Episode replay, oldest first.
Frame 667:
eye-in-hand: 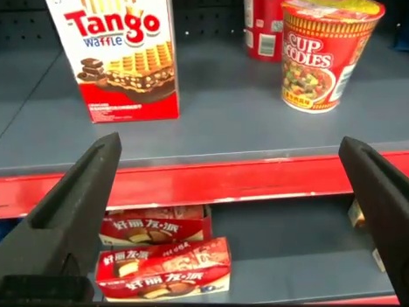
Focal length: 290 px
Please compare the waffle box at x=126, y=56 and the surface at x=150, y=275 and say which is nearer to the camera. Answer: Closer: the waffle box at x=126, y=56
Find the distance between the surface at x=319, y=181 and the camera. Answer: Its depth is about 0.283 metres.
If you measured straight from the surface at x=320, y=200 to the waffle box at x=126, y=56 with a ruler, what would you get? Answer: approx 0.647 metres
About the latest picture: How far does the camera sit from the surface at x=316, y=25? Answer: Approximately 0.252 metres.
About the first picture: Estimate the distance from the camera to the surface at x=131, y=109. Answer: Roughly 0.308 metres from the viewpoint.
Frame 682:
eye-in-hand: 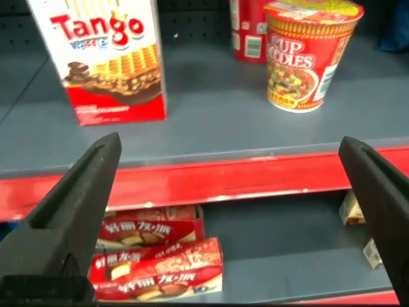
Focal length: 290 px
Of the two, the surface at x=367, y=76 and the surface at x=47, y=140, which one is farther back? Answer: The surface at x=367, y=76 lies farther out.
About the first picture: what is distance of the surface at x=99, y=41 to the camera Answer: 0.261 metres or so.
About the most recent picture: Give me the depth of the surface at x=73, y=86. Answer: Somewhere near 0.289 metres.
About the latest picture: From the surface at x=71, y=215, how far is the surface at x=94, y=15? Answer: Around 0.226 metres.
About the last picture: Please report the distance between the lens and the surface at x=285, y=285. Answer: It's about 0.601 metres away.
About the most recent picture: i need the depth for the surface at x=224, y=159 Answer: Maybe 0.280 metres.
